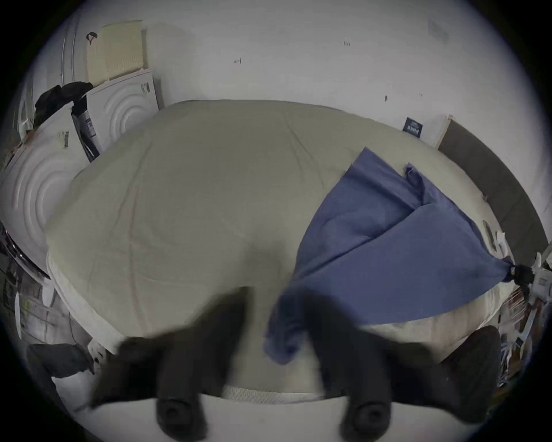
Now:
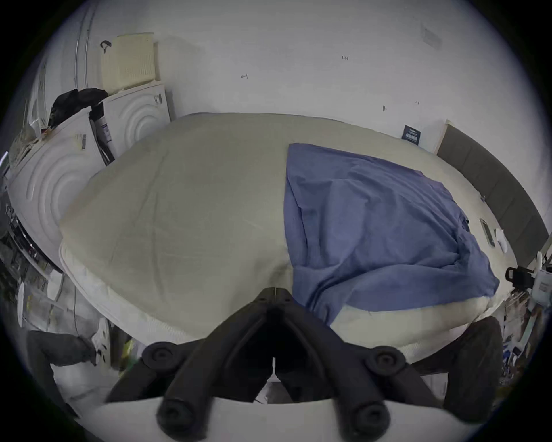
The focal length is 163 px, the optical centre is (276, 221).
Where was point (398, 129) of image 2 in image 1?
[400, 121]
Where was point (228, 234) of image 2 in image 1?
[214, 252]
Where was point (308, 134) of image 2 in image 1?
[307, 123]
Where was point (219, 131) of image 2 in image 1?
[208, 120]
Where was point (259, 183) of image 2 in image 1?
[252, 183]
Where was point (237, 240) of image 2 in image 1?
[225, 260]
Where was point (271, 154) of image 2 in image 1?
[266, 146]
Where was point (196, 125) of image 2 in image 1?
[184, 114]
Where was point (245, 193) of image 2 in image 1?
[234, 197]
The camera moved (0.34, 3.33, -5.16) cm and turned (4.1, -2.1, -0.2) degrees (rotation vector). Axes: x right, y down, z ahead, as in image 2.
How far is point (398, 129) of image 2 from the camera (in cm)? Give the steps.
In image 1: (400, 121)
Lens distortion: too large to triangulate
Estimated depth ≈ 85.9 cm
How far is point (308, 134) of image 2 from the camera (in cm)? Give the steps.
In image 1: (307, 123)
Lens distortion: too large to triangulate
Estimated depth ≈ 58.3 cm
